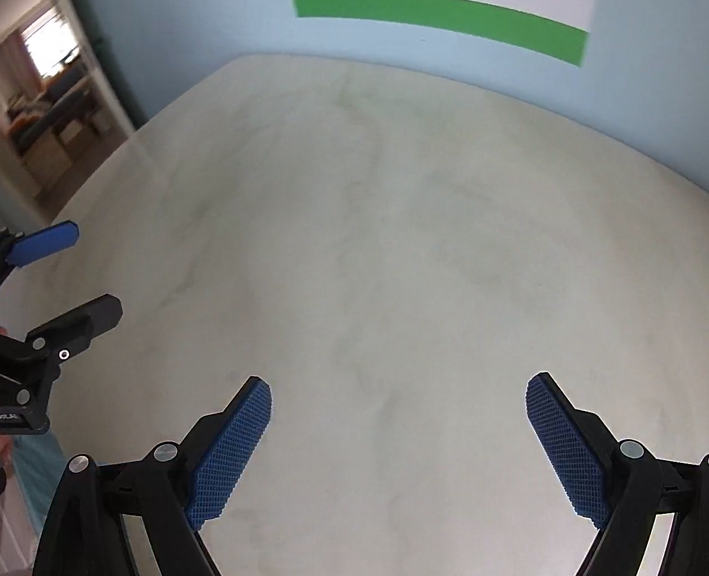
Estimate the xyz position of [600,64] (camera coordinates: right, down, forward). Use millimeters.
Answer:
(286, -275, 272)

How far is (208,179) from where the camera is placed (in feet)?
1.23

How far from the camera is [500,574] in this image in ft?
0.47

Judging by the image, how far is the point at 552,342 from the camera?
0.693 ft

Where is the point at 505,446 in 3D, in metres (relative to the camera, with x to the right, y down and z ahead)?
(0.092, 0.100, 0.186)

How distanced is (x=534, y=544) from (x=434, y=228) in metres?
0.25

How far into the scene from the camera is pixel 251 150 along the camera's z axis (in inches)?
15.16

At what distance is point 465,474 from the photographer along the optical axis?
183 mm

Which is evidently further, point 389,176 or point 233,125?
point 233,125

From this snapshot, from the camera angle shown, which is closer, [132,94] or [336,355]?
[336,355]

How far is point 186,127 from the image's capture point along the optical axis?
46.6cm

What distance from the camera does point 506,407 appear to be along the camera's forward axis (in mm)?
198

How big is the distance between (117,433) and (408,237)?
313 mm

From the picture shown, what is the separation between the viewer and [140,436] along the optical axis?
233 mm

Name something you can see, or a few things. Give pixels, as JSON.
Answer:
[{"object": "doorway", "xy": [38, 89]}]

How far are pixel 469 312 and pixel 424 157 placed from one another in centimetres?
17.3

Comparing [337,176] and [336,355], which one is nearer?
[336,355]

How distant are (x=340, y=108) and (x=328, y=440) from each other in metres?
0.38
